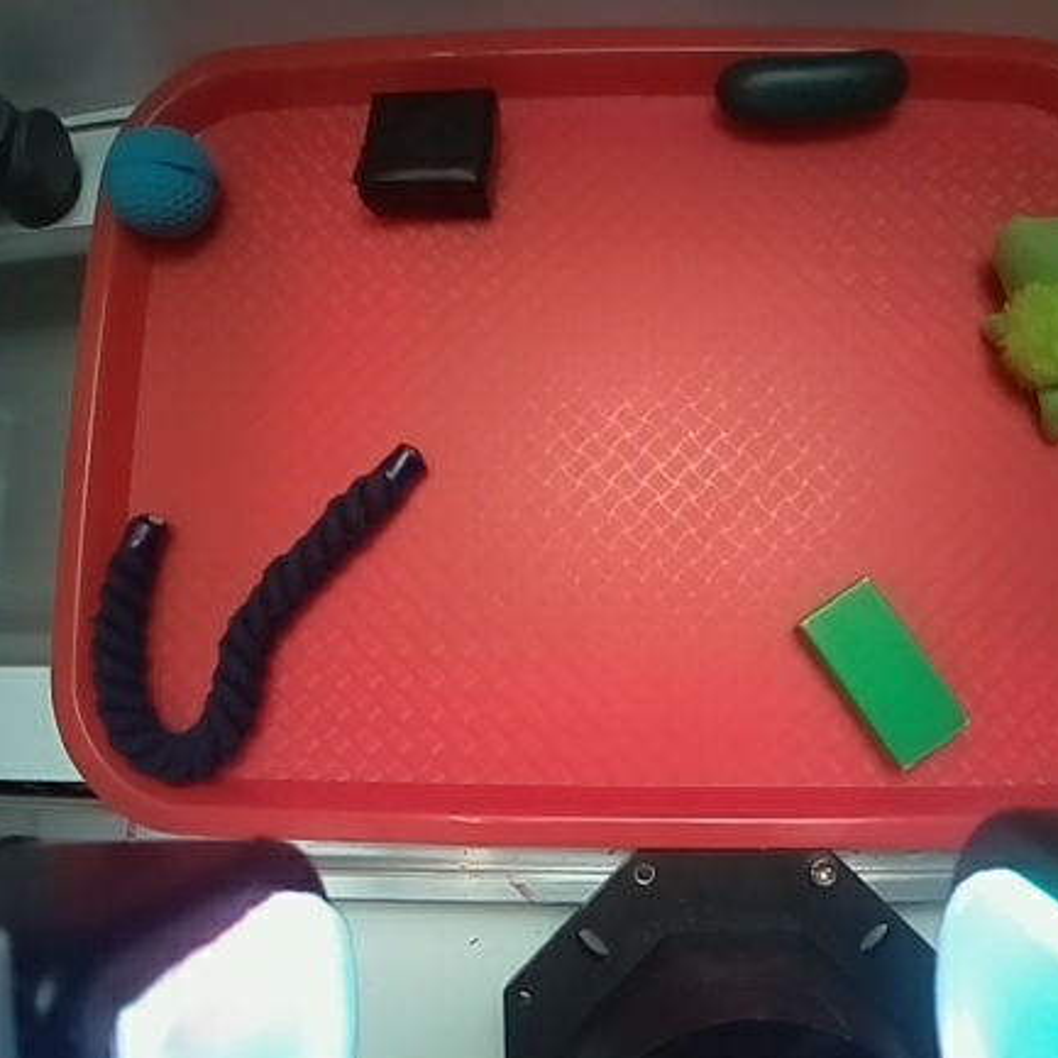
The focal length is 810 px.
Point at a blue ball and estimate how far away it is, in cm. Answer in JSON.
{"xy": [162, 189], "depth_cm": 28.2}
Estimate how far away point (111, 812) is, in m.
0.294
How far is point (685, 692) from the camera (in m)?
0.288
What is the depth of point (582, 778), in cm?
28.6
